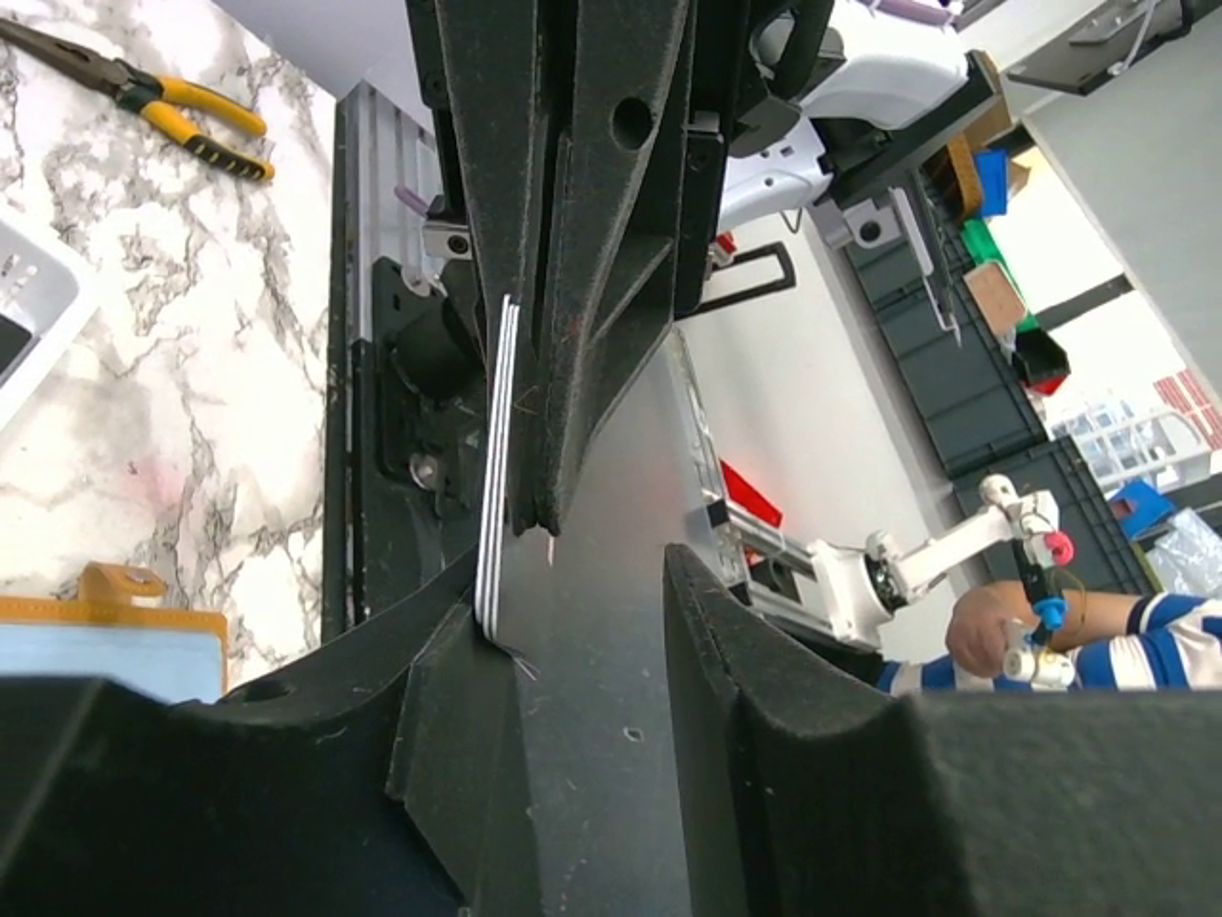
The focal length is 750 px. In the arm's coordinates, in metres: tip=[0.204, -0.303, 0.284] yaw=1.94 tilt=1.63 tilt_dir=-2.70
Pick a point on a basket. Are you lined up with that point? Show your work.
Basket: at (48, 285)
Going straight down, the gripper lands at: (33, 853)
Error right in the picture ≈ -0.116 m
Error up in the picture ≈ 0.206 m
Picture right, in the arm's axes = (cos(yaw), sin(yaw)) = (cos(1.94), sin(1.94)) = (-0.361, 0.933)
Picture up, in the arm's axes = (-sin(yaw), cos(yaw)) = (-0.933, -0.361)
Move = error right · picture right + error up · picture up = -0.116 · (-0.361, 0.933) + 0.206 · (-0.933, -0.361) = (-0.150, -0.183) m
Goal = tip + move = (0.204, -0.303) + (-0.150, -0.183) = (0.054, -0.486) m
Distance to move = √((-0.150)² + (-0.183)²) = 0.237 m
Lined up (within 0.02 m)? 0.237 ≥ 0.02, so no
